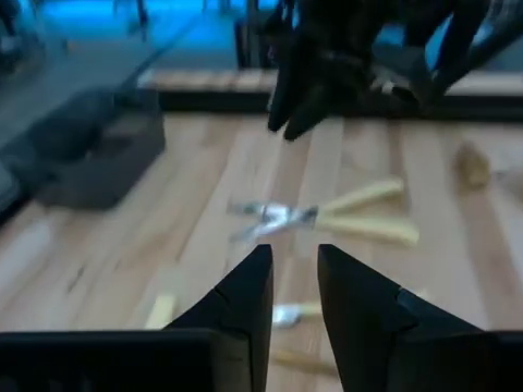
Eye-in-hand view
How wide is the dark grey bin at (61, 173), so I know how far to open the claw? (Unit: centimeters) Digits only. 21.6
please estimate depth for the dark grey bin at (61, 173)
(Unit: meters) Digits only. 0.401
